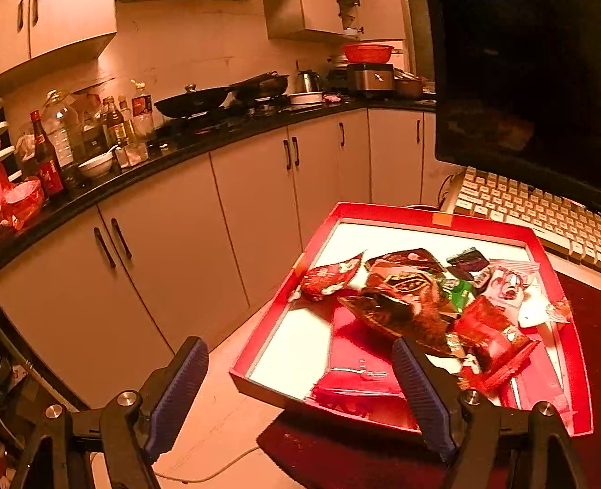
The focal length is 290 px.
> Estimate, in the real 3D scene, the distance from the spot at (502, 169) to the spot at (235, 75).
146.5 cm
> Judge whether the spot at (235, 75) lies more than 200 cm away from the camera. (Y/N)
N
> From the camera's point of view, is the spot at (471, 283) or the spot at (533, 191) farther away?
the spot at (533, 191)
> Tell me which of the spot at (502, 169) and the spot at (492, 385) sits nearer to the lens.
the spot at (492, 385)
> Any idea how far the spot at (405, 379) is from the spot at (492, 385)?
10.8 cm
